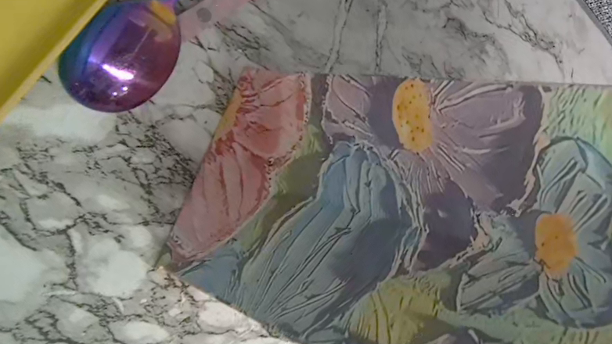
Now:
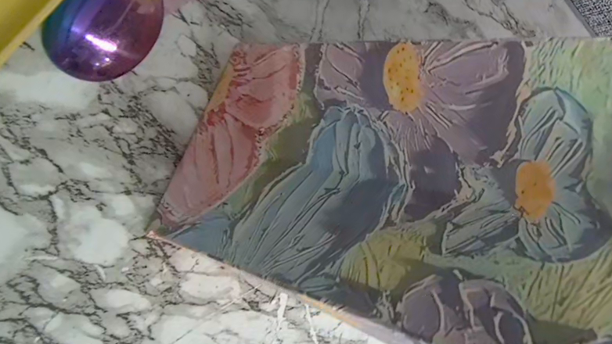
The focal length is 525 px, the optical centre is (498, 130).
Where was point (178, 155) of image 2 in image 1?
[191, 185]
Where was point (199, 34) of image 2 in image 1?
[217, 59]
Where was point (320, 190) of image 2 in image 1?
[330, 229]
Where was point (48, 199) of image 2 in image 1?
[66, 233]
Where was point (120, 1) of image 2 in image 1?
[138, 30]
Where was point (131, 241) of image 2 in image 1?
[149, 272]
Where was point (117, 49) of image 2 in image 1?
[134, 78]
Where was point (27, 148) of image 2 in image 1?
[44, 182]
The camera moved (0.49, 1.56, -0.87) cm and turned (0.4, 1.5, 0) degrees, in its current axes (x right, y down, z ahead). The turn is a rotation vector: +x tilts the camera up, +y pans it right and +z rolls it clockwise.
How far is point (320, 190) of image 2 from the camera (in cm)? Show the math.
Same point in image 1: (330, 229)
Lens distortion: small, but non-square pixels can throw off triangulation
Estimated depth ~ 20.3 cm
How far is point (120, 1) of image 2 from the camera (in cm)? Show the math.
Same point in image 1: (138, 30)
Lens distortion: small, but non-square pixels can throw off triangulation
Estimated depth ~ 24.7 cm
